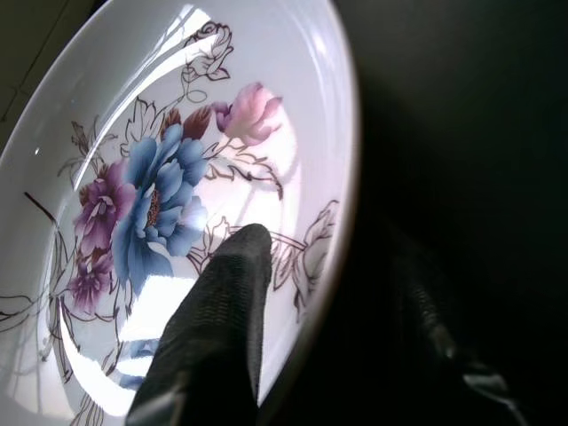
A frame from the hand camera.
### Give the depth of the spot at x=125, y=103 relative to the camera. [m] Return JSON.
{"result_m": 0.19}

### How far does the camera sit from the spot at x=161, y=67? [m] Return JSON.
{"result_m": 0.18}

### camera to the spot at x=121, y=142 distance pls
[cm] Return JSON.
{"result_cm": 19}

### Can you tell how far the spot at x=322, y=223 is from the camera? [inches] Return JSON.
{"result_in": 4}

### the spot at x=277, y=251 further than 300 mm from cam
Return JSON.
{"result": false}

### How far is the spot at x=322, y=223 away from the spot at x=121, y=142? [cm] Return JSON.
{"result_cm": 14}

